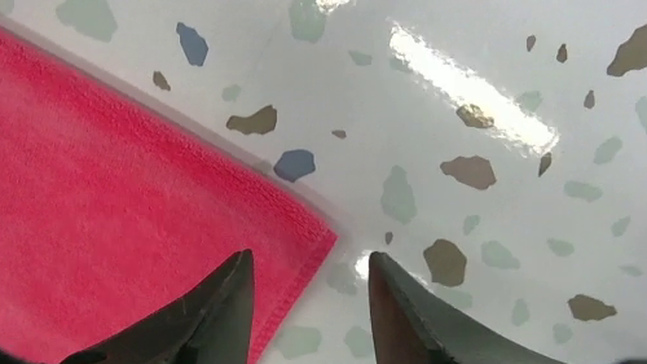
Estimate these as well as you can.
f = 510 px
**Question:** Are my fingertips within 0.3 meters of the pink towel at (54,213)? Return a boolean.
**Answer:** True

